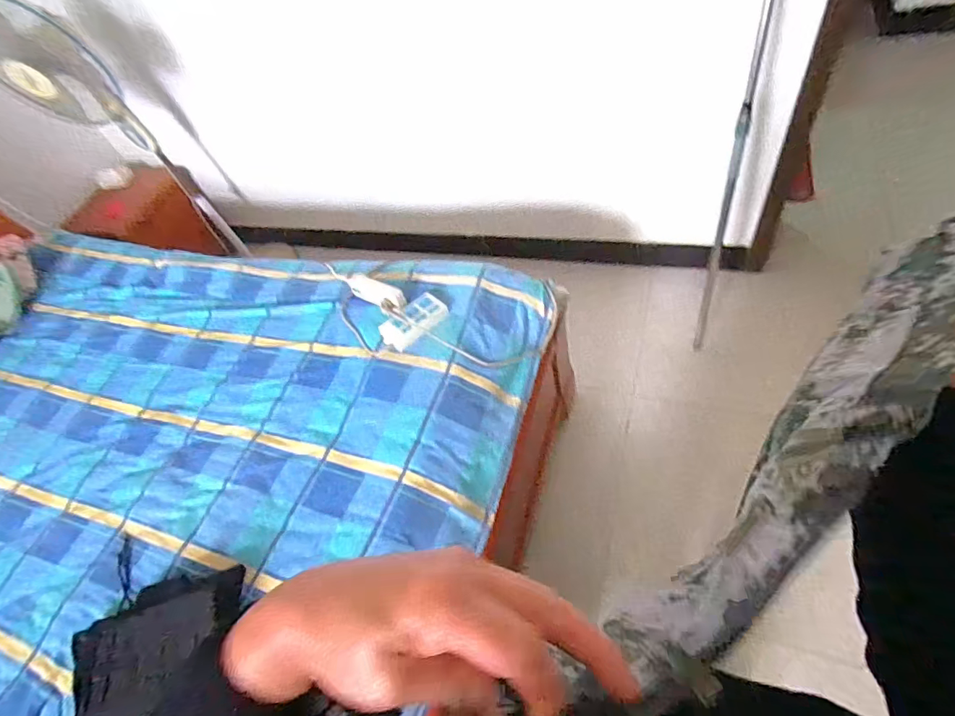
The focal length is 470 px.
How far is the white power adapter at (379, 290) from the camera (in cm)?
116.9
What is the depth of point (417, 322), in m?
1.06
